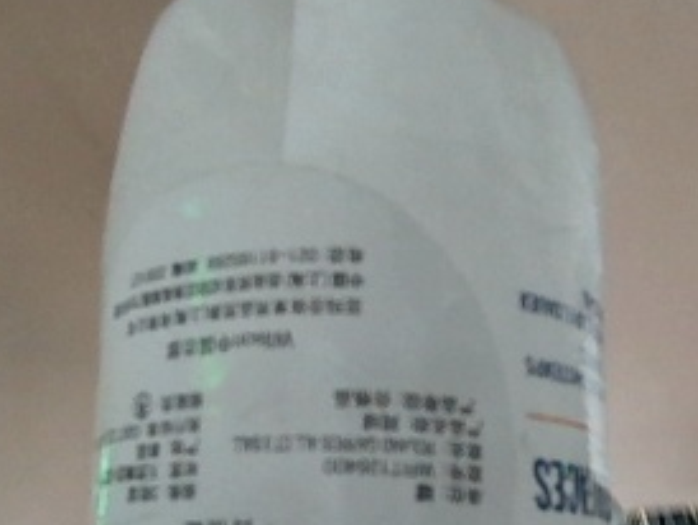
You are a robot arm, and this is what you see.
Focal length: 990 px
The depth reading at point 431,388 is 11.7 centimeters.
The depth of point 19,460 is 91.3 centimeters.
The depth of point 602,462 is 13.0 centimeters.
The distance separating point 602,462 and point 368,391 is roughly 3.8 centimeters.
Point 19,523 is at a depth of 108.6 centimeters.
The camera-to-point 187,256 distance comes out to 12.7 centimeters.
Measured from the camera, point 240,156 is 13.0 centimeters away.
